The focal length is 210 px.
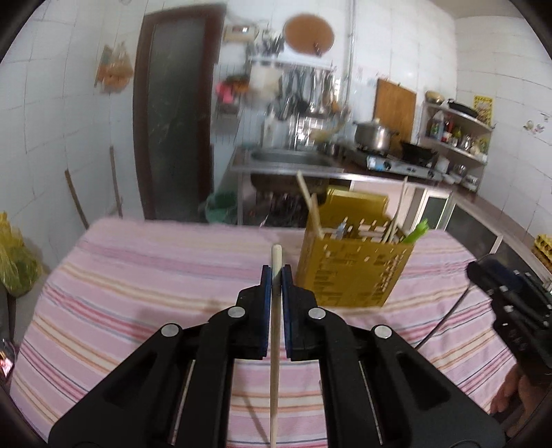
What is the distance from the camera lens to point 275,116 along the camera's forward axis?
4.275 feet

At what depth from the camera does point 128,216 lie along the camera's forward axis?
1570 mm

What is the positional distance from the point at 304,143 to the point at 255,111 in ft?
1.35

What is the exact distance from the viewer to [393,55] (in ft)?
3.78

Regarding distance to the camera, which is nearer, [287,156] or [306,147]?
[287,156]

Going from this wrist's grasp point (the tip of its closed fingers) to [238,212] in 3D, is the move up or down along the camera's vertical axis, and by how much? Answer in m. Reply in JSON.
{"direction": "up", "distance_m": 0.073}

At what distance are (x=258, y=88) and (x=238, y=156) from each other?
45.8 centimetres

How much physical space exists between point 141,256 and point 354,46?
178.3 centimetres

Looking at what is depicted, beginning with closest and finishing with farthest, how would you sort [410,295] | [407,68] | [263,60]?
1. [410,295]
2. [263,60]
3. [407,68]

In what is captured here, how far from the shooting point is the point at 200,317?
262 mm

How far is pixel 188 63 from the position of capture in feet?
3.59

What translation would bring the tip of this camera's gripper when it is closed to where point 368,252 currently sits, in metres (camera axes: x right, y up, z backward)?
(0.120, -0.008, -0.124)

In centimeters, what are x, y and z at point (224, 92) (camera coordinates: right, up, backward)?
(-34.1, 84.2, -119.9)

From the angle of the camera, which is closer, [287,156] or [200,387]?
[200,387]

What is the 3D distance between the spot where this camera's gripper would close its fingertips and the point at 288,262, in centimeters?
26.2

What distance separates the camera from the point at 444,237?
503mm

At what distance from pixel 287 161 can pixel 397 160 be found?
71.6 cm

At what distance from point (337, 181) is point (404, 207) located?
0.56m

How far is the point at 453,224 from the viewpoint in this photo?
1.18 metres

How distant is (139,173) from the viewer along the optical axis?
143.1cm

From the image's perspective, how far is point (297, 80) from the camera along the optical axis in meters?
1.19

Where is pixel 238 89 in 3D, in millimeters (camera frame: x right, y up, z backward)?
(-239, 836, -1177)

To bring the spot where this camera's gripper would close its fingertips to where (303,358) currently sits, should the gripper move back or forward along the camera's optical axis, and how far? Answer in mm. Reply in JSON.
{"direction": "back", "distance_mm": 65}

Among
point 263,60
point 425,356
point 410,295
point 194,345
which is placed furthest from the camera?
point 263,60

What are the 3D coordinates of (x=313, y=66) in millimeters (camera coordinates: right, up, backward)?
(257, 1036, -1153)

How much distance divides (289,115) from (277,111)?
0.283 feet

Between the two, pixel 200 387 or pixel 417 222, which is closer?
pixel 200 387
